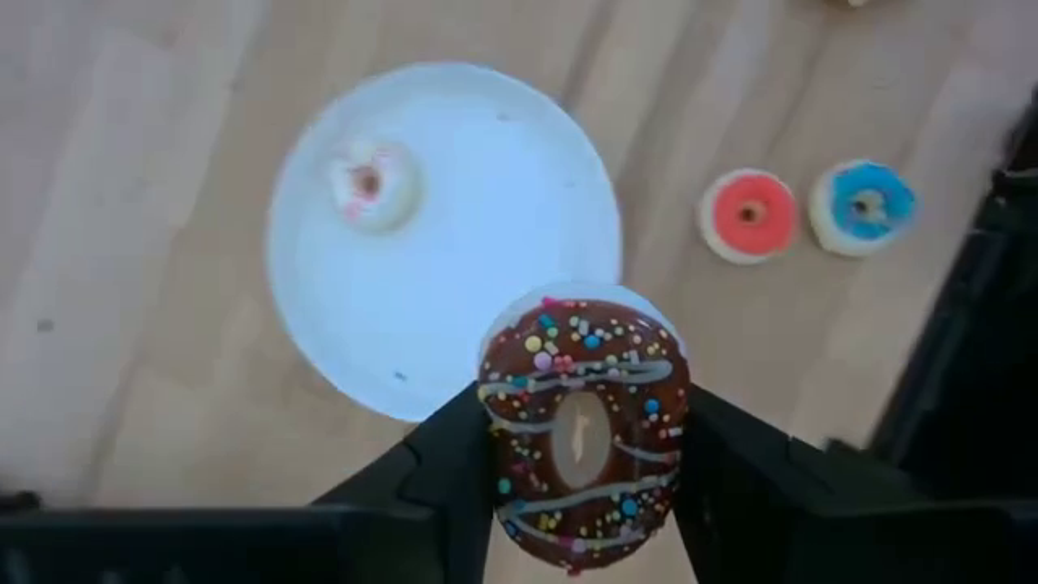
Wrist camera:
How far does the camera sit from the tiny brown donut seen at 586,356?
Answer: 86 mm
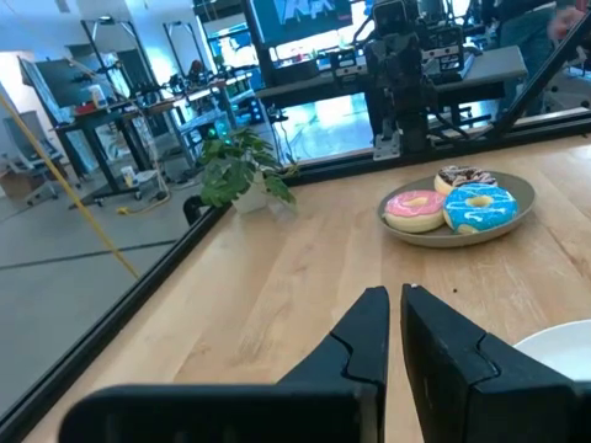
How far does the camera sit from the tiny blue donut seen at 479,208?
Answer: 444 mm
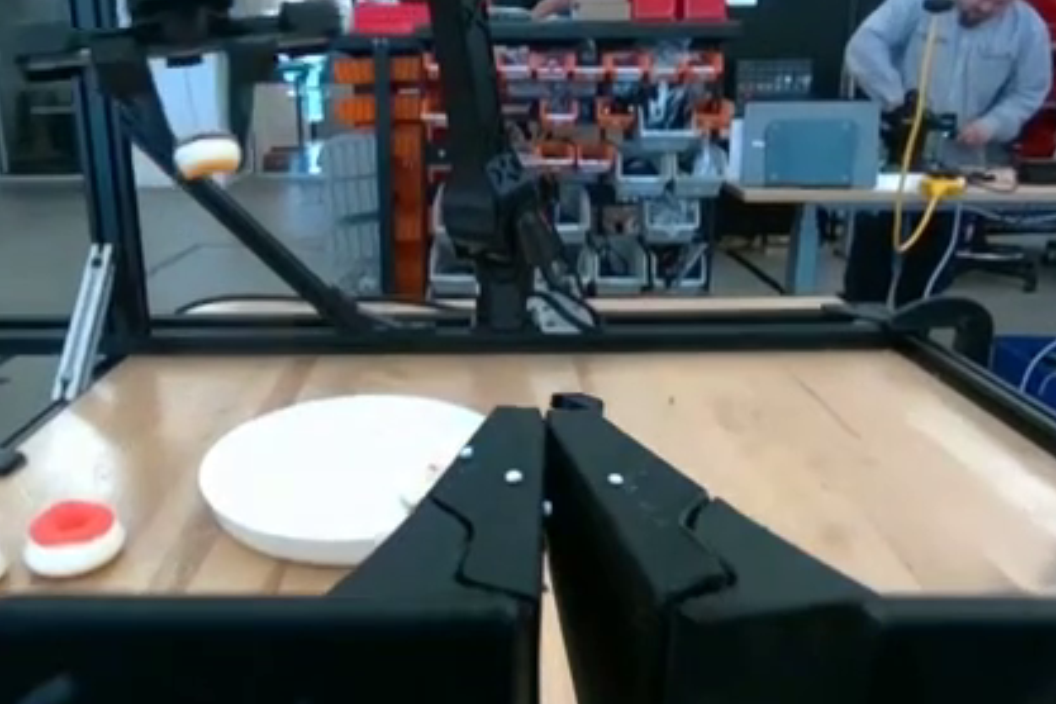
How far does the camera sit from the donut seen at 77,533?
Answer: 434 mm
